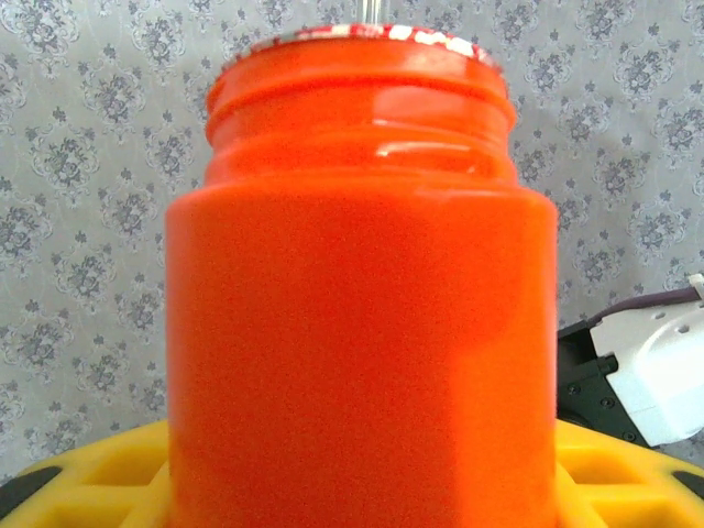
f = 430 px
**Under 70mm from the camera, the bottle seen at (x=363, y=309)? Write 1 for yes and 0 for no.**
1

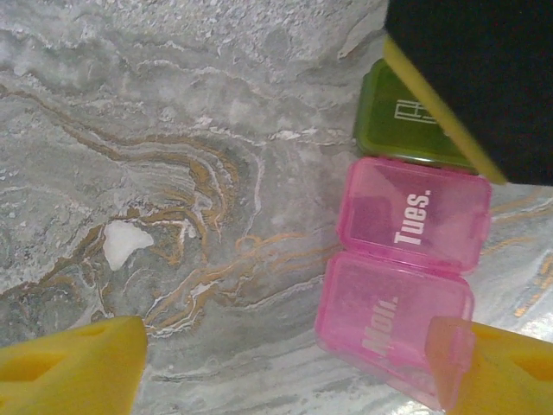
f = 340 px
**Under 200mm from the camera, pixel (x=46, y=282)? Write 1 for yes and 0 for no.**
1

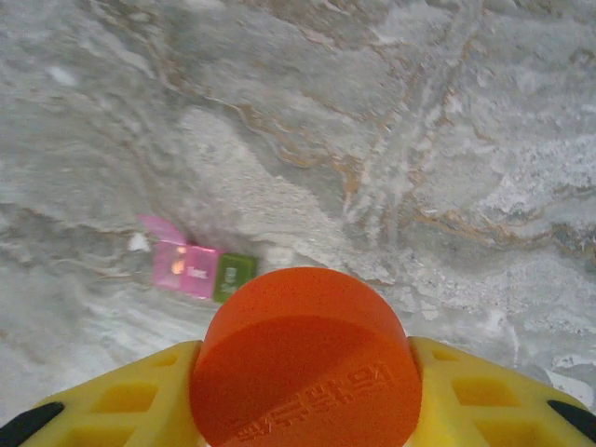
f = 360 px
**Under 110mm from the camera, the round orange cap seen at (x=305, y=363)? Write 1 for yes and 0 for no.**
1

